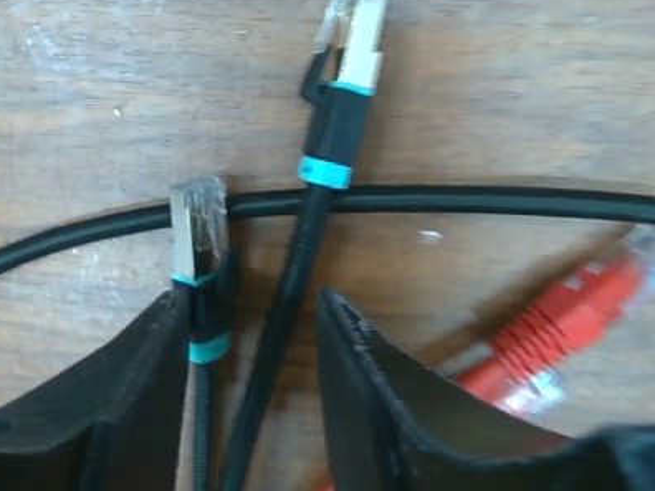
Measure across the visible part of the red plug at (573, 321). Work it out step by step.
Real size ≈ 1.5 cm
Endpoints: (549, 287), (590, 346)
Size in pixels = sqrt((590 - 549)^2 + (346 - 287)^2) = 72 px
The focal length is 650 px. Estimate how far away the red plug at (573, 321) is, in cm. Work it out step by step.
Depth = focal length * real size / size in pixels = 650 * 1.5 / 72 = 13.5 cm
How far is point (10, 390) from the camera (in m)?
0.182
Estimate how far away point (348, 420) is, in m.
0.106
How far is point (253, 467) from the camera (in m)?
0.172
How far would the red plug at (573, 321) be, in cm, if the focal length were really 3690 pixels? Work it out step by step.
Depth = focal length * real size / size in pixels = 3690 * 1.5 / 72 = 76.9 cm
